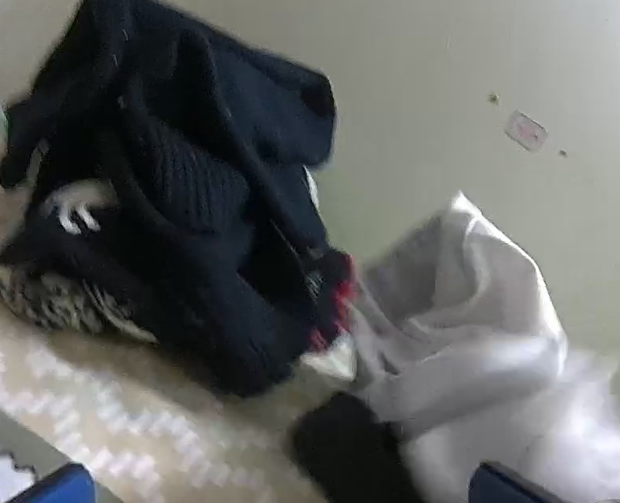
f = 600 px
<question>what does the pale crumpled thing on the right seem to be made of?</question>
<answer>it seems to be made of a smooth, slightly shiny fabric.</answer>
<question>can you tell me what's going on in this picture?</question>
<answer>a blurry view of crumpled clothes and fabric piled on a patterned cover next to a pale wall, with blue gripper tips at the bottom edge.</answer>
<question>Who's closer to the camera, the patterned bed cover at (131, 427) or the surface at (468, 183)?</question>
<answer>patterned bed cover at (131, 427)</answer>
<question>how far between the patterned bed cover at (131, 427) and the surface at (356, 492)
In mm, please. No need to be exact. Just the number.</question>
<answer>99</answer>
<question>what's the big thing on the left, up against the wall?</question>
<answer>it looks like a heap of dark clothing.</answer>
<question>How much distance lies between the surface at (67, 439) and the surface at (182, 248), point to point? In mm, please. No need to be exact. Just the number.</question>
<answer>96</answer>
